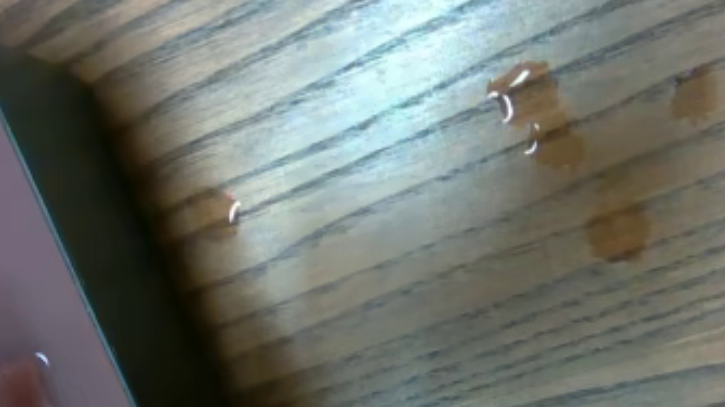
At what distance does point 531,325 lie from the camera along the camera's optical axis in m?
0.15

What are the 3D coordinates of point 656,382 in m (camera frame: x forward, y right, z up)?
(0.149, 0.066, -0.040)

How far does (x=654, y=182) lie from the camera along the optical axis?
0.14 m

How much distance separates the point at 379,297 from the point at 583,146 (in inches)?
2.17

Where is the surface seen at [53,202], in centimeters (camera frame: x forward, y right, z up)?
(12.6, -5.3, 0.0)

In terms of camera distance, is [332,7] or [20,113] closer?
[20,113]

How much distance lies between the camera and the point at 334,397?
0.16m

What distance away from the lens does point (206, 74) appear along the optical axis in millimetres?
158

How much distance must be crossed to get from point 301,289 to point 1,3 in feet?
0.30

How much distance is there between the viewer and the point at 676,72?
0.14m

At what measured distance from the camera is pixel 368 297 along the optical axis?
0.16 meters

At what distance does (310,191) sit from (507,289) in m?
0.05

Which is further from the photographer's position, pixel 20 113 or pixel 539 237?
pixel 539 237

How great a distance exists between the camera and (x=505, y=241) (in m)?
0.15

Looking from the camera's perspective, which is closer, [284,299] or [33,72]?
[33,72]

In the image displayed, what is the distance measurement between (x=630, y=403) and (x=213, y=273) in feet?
0.33

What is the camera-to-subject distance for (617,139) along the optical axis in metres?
0.14

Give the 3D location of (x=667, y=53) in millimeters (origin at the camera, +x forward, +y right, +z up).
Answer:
(139, 61, 30)

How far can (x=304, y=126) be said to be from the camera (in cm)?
15.5
